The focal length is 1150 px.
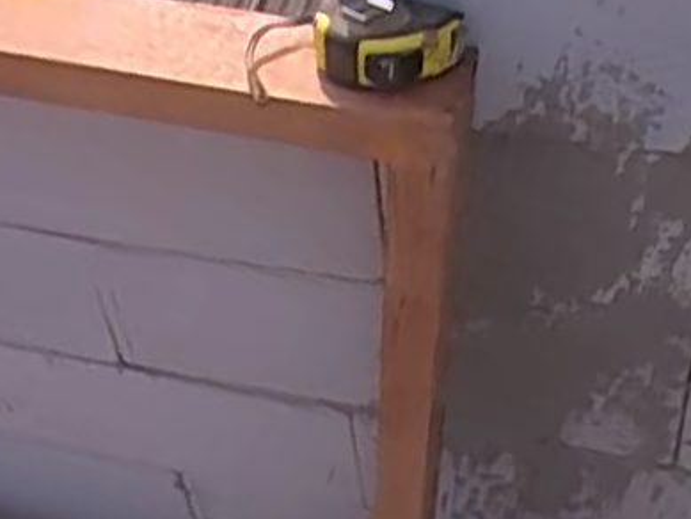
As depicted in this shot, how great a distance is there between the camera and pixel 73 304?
122.7cm

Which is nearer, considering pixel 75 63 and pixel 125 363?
pixel 75 63

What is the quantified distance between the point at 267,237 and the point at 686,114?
0.41 metres

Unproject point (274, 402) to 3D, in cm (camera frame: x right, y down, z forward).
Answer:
(-7.5, 15.1, 122.7)

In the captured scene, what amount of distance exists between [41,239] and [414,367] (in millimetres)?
445

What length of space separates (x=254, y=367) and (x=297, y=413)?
7.2cm

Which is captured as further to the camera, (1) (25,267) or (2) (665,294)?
(1) (25,267)

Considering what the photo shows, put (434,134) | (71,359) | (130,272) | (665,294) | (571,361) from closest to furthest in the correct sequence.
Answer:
(434,134) → (665,294) → (571,361) → (130,272) → (71,359)

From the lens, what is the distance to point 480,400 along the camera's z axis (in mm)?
1115

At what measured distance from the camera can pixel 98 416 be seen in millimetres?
1363

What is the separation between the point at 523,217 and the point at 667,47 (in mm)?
213

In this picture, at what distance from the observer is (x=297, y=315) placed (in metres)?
1.11

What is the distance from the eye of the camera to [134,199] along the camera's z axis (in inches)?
42.64

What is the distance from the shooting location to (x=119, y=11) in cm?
86.4

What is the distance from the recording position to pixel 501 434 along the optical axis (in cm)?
114.7

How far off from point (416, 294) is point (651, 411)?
1.017ft

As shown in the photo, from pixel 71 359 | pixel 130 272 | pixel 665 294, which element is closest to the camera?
pixel 665 294

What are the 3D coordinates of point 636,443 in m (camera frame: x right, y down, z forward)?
(0.277, 0.175, 1.094)

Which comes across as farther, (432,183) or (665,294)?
(665,294)

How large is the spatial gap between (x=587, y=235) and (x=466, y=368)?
21.6 centimetres

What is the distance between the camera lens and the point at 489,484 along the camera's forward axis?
121.4 centimetres

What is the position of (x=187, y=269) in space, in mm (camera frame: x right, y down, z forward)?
(-153, 9, 1121)

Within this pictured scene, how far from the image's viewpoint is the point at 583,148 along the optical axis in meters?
0.86
